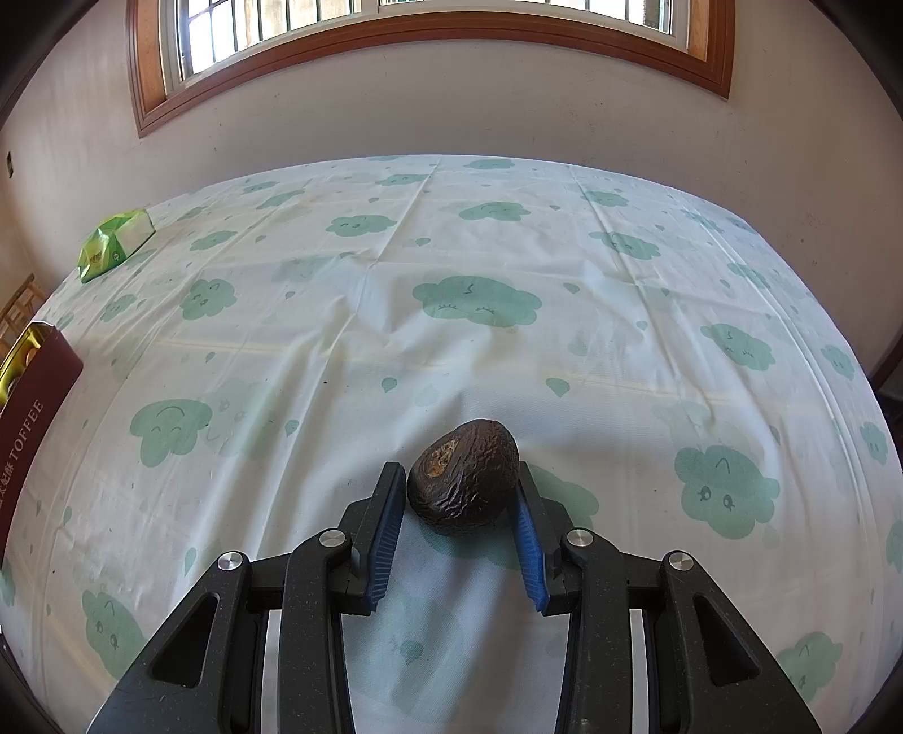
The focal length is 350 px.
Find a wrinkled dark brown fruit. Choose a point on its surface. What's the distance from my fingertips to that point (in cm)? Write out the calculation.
Where the fingertips would meet: at (456, 478), depth ≈ 12.9 cm
Wrinkled dark brown fruit: at (462, 480), depth ≈ 9.9 cm
Ahead = object depth − fingertip depth = 9.9 − 12.9 = -3.0 cm
Right of the fingertips ≈ 0.2 cm
Down from the fingertips ≈ -0.8 cm
Total distance = √(ahead² + right² + down²) = √((-3.0)² + 0.2² + (-0.8)²) = 3.1 cm
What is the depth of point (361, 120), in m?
0.561
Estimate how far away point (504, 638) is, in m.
0.090
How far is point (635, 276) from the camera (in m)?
0.222
